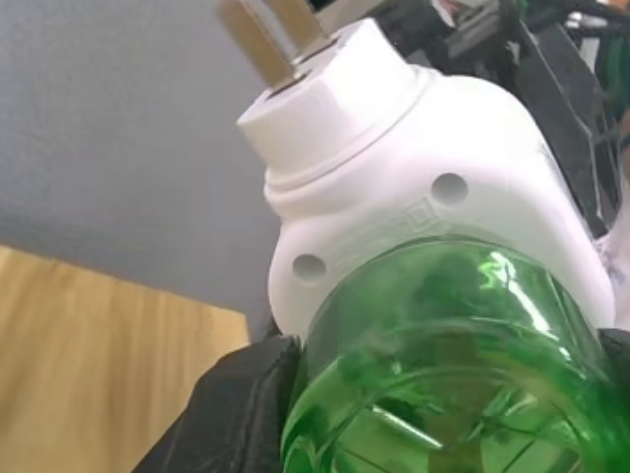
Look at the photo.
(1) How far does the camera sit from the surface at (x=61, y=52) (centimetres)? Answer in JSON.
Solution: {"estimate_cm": 66.6}
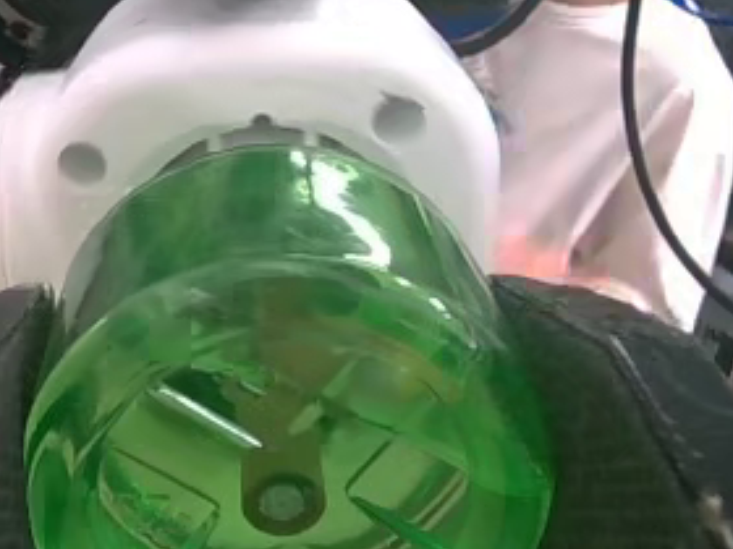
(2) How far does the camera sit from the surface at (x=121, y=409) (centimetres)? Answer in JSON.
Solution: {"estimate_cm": 8.1}
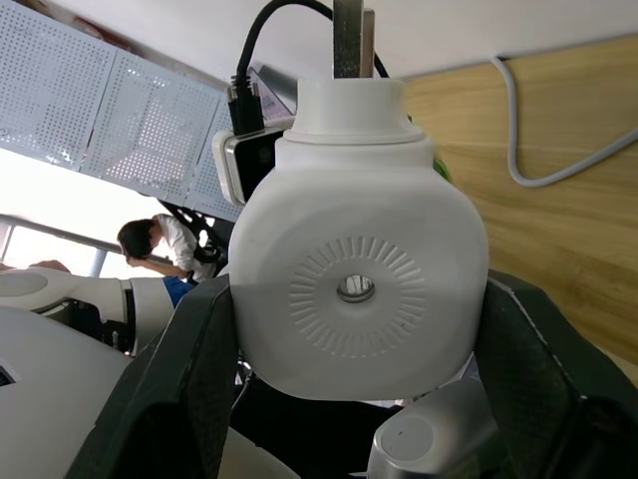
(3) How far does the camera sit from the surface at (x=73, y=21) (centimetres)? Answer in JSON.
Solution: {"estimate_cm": 117.8}
